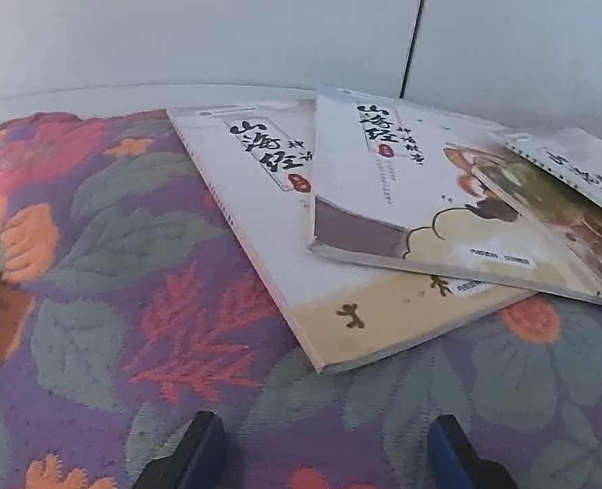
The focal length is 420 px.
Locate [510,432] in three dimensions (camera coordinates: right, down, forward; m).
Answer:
(0.070, 0.061, 0.117)

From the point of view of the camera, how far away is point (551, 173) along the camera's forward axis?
0.250 m

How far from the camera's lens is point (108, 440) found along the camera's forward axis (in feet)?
0.350

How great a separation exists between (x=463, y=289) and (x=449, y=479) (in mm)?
86

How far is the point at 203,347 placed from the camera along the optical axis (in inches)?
5.40

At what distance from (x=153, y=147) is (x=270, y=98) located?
12.4cm

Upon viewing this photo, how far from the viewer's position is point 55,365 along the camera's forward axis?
0.124 meters

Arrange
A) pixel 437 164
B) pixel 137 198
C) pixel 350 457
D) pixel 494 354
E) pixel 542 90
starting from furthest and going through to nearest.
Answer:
1. pixel 542 90
2. pixel 437 164
3. pixel 137 198
4. pixel 494 354
5. pixel 350 457

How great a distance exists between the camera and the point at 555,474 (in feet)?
0.342

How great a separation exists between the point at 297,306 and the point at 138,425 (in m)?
0.065

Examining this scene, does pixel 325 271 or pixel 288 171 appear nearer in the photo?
pixel 325 271

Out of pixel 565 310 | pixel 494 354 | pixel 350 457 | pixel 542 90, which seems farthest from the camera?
pixel 542 90

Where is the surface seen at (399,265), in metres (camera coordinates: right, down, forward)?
(0.038, 0.008, 0.159)

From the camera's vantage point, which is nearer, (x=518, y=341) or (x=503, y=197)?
(x=518, y=341)

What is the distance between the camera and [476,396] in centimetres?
12.7

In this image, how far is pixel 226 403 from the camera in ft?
0.400

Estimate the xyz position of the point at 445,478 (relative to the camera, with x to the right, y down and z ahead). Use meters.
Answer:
(0.037, 0.059, 0.091)

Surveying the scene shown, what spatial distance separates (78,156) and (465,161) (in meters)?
0.237

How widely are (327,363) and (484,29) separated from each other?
33.9 cm

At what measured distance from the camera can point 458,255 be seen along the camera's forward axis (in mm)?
166

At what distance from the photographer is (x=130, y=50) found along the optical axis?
34.4 centimetres

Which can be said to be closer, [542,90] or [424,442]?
[424,442]

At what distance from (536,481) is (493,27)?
0.357m
